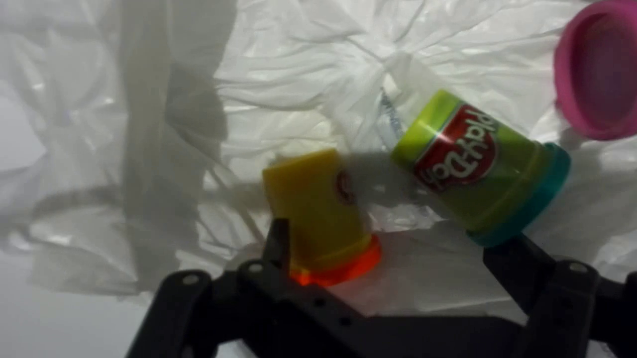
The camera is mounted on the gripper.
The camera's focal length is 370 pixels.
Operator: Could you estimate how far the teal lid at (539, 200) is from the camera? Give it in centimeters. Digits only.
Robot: 12.8
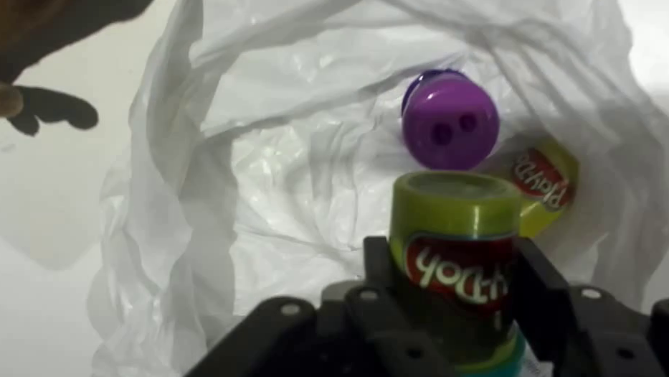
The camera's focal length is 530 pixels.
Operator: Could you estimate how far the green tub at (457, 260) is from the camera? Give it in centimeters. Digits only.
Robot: 14.4
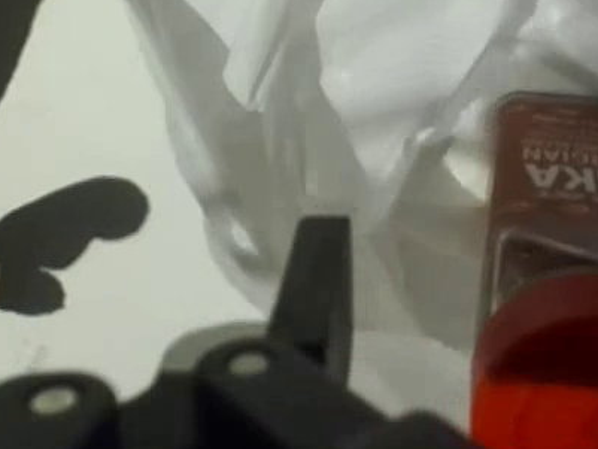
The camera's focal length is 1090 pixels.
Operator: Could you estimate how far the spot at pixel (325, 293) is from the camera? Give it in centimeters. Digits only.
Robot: 13.4
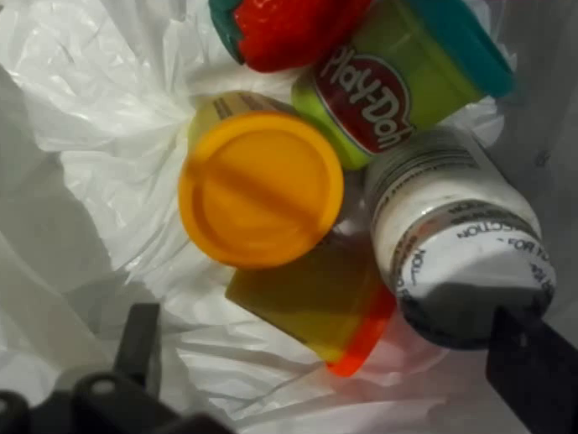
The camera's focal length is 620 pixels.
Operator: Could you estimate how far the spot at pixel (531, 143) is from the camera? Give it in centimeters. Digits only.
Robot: 23.0
